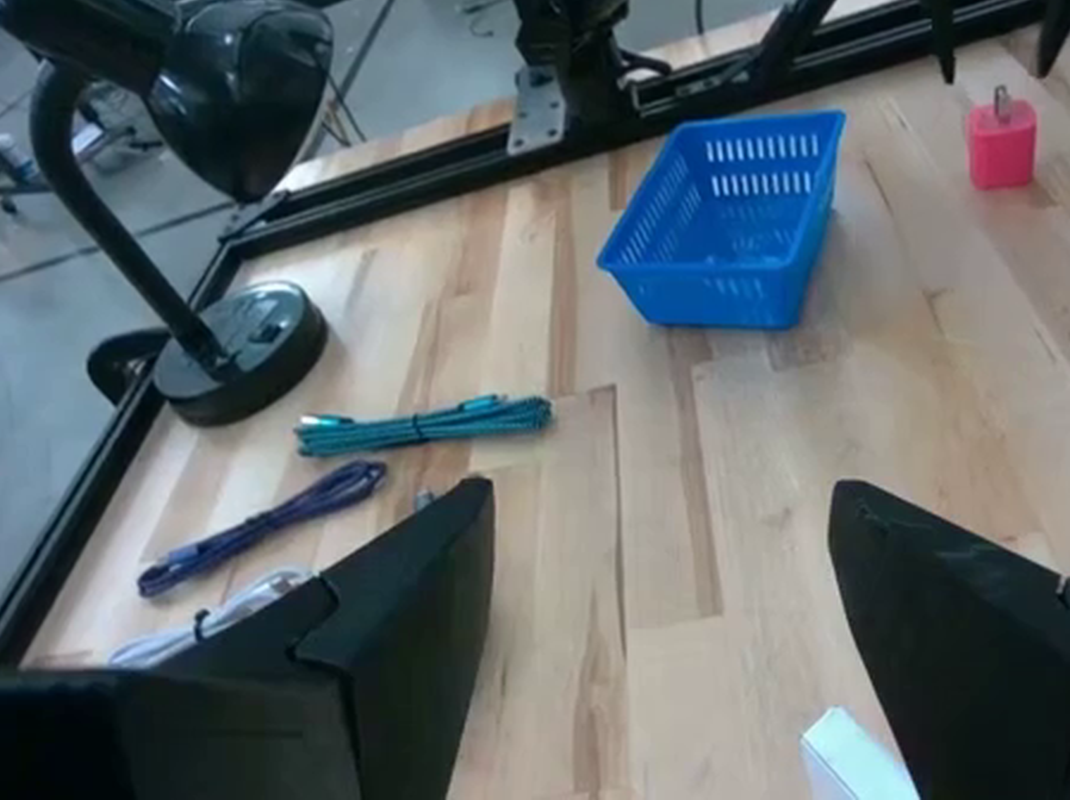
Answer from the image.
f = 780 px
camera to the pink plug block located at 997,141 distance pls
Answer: I'd say 0.437 m.
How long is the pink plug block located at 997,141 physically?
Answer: close to 0.057 m
